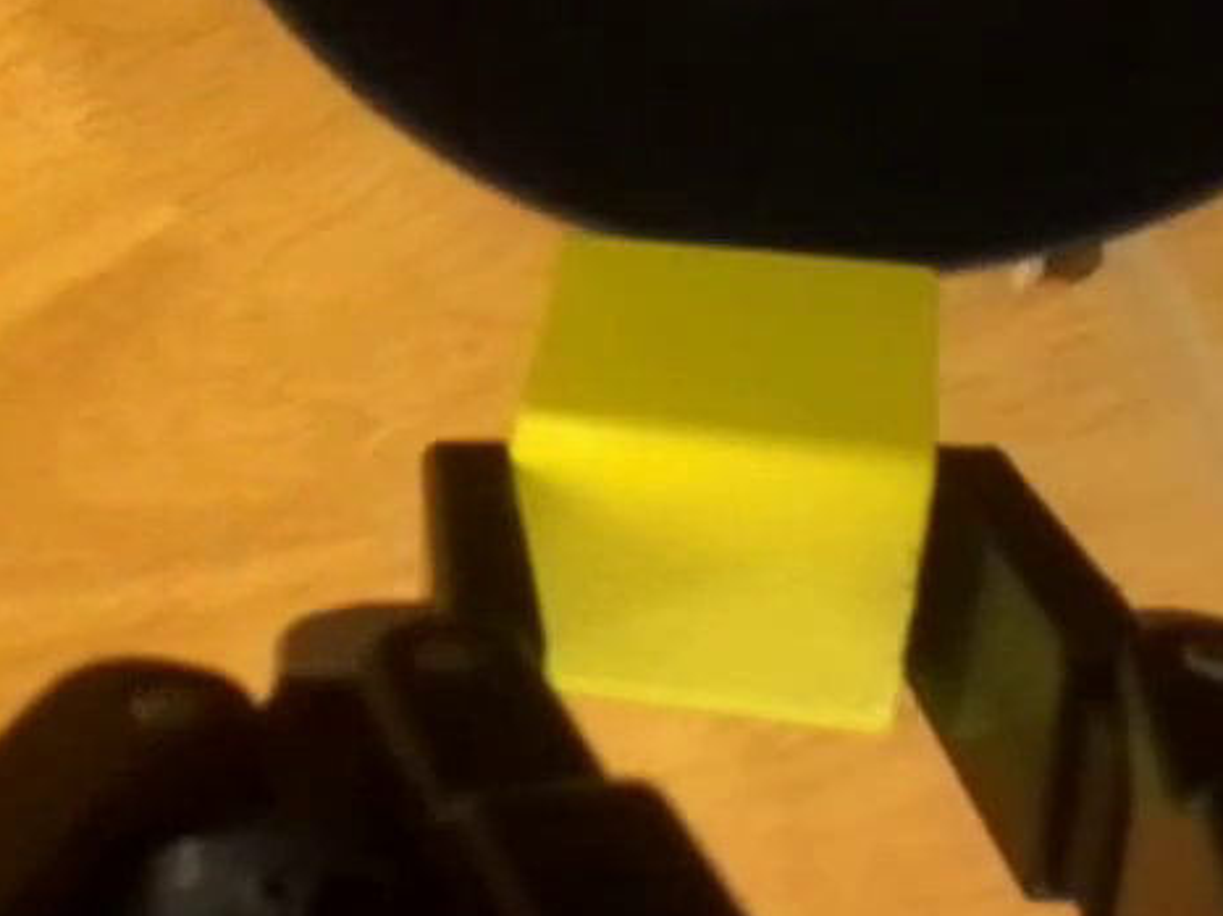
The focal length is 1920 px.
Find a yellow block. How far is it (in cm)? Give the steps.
Location: (730, 384)
Endpoints: (697, 708), (742, 253)
Apparent span = sqrt((742 - 697)^2 + (708 - 253)^2) = 457 px
Real span: about 4.0 cm
Distance from the camera = focal length * real span / apparent span = 1920 * 4.0 / 457 = 16.8 cm
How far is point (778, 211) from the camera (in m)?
0.24
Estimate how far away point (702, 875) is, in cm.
9.7
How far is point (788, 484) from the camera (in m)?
0.16
